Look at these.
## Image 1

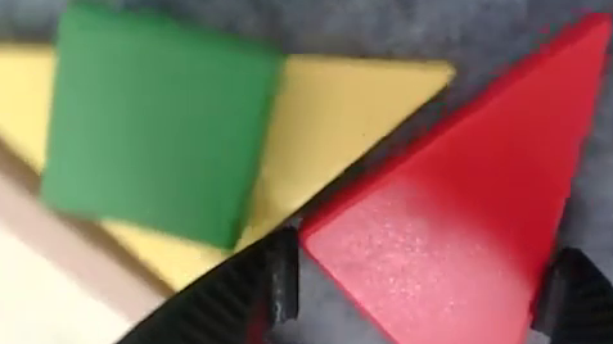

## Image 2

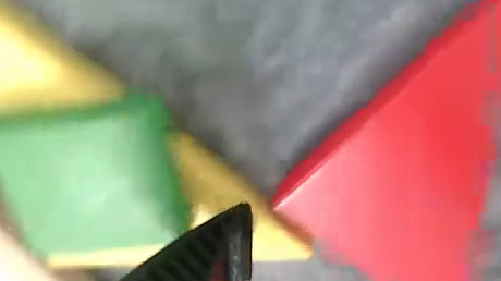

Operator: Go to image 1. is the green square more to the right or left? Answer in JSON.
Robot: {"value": "left"}
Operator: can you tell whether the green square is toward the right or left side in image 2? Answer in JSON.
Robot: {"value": "left"}
